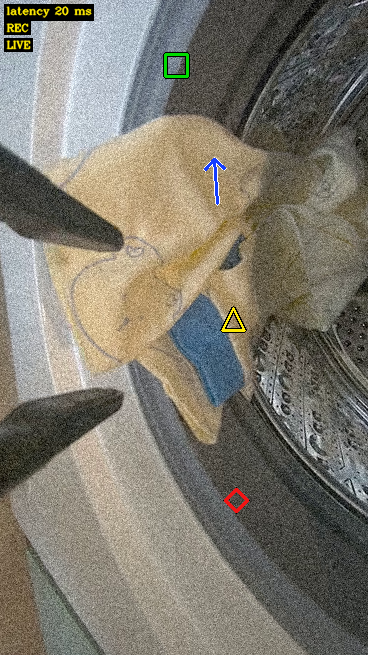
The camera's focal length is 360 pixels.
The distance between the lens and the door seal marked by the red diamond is 0.172 m.
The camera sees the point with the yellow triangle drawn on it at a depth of 0.211 m.
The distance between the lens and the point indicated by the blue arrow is 0.187 m.
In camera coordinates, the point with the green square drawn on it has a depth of 0.166 m.
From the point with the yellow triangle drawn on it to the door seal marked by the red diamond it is 0.095 m.
